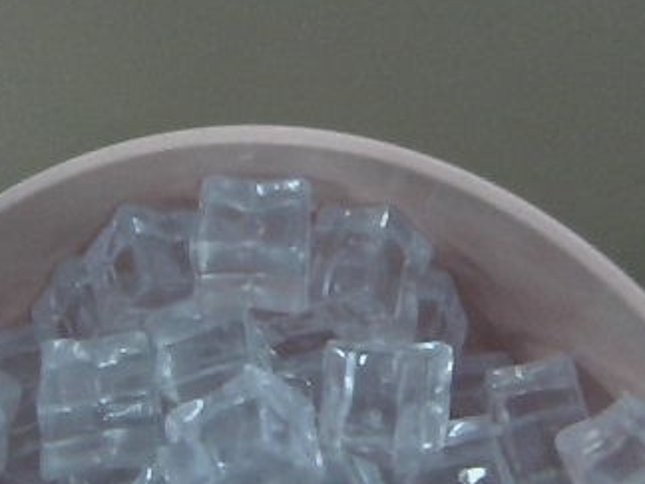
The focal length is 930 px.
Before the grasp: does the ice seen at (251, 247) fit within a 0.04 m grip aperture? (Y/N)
Y
